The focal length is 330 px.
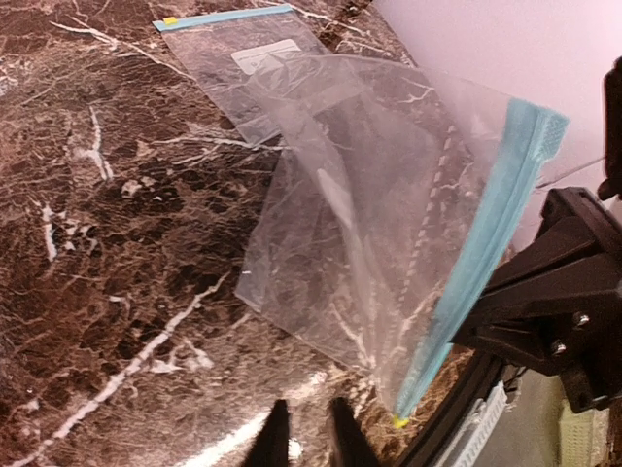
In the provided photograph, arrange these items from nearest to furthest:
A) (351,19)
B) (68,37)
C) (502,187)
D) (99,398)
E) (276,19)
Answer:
(502,187)
(99,398)
(68,37)
(276,19)
(351,19)

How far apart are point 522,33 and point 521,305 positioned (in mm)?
679

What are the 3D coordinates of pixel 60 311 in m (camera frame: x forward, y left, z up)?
(0.172, 0.155, -0.050)

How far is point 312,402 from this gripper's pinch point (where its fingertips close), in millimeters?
178

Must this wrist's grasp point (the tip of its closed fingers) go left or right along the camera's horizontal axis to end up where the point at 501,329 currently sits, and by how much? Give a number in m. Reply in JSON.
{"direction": "right", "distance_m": 0.086}

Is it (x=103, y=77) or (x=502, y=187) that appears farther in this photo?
(x=103, y=77)

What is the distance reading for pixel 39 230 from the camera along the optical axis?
0.177 metres

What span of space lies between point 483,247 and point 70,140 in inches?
10.60

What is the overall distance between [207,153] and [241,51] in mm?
152

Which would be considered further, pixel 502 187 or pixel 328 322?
pixel 328 322

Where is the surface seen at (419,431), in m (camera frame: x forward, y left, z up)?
(0.301, -0.126, -0.211)

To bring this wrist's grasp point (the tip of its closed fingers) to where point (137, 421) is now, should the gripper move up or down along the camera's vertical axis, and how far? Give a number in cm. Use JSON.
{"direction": "down", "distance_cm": 6.8}

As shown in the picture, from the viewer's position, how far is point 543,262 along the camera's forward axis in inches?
4.30

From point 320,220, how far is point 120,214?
0.179 metres

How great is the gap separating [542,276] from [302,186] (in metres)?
0.240

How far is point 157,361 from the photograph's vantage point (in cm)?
19.8

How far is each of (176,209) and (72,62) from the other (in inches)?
6.77

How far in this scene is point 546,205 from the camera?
14.0cm

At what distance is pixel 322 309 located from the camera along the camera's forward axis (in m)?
0.285

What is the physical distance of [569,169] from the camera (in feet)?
1.693

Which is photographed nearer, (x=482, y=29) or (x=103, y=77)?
(x=103, y=77)

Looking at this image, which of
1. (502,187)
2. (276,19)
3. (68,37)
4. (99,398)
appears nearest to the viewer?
(502,187)

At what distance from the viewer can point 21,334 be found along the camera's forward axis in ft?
0.497

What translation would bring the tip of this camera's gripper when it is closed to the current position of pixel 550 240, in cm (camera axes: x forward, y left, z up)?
(2.2, -10.3, 5.1)

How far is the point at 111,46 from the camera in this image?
0.802ft

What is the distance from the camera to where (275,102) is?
0.336m

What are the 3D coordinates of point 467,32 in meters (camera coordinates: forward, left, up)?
(0.568, -0.358, 0.436)
